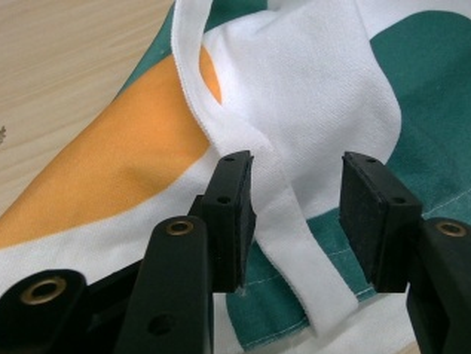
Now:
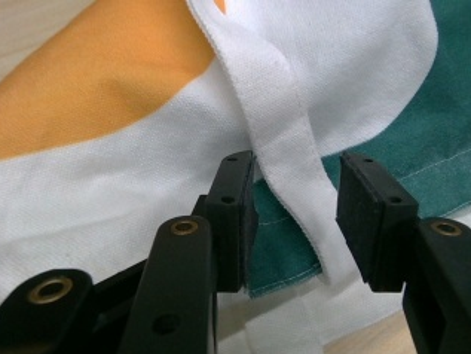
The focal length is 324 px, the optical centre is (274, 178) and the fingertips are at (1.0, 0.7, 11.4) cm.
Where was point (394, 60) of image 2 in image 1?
[365, 134]
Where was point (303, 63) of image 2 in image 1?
[286, 143]
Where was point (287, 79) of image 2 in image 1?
[272, 159]
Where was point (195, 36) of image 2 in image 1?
[195, 123]
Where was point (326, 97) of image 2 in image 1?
[307, 170]
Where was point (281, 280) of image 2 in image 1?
[273, 333]
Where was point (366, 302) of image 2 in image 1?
[353, 352]
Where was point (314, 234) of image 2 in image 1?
[301, 290]
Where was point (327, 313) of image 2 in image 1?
out of view
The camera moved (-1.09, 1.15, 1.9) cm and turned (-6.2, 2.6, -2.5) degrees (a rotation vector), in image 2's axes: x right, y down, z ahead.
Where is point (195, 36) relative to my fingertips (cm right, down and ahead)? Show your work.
Same point in image 1: (195, 123)
Lens distortion: small
With the camera's turn undone = (195, 123) rotated by (6.2, -2.6, 2.5) degrees = (180, 81)
Disparity in y = 81 - 36 = 45 px
Pixels from centre = 81 - 178 = -97 px
Depth = (focal length * move down - pixels from centre * move ahead) / disparity = (324 * 1.15 - (-97) * 1.9) / 45 = (372.6 - (-184.3)) / 45 = 556.9 / 45 = 12.4 cm
Right of the camera = (x - centre x) * depth / focal length = (195 - 274) * 12.4 / 324 = -3.0 cm
Down from the camera = (y - centre y) * depth / focal length = (36 - 178) * 12.4 / 324 = -5.4 cm
From the fingertips = (right, down, depth) - fingertips = (-3.0, -5.4, 12.4) - (1.0, 0.7, 11.4) = (-4.0, -6.1, 1.0) cm
Between the fingers? no
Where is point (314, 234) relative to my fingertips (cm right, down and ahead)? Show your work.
Same point in image 1: (301, 290)
Lens distortion: small
With the camera's turn undone = (301, 290) rotated by (6.2, -2.6, 2.5) degrees = (282, 253)
Disparity in x = 282 - 314 = -32 px
Pixels from centre = 282 - 274 = 8 px
Depth = (focal length * move right - pixels from centre * move ahead) / disparity = (324 * (-1.09) - 8 * 1.9) / (-32) = (-353.16 - 15.2) / (-32) = -368.36 / (-32) = 11.5 cm
Right of the camera = (x - centre x) * depth / focal length = (314 - 274) * 11.5 / 324 = 1.4 cm
Down from the camera = (y - centre y) * depth / focal length = (234 - 178) * 11.5 / 324 = 2.0 cm
From the fingertips = (right, down, depth) - fingertips = (1.4, 2.0, 11.5) - (1.0, 0.7, 11.4) = (0.4, 1.3, 0.1) cm
Between the fingers? maybe
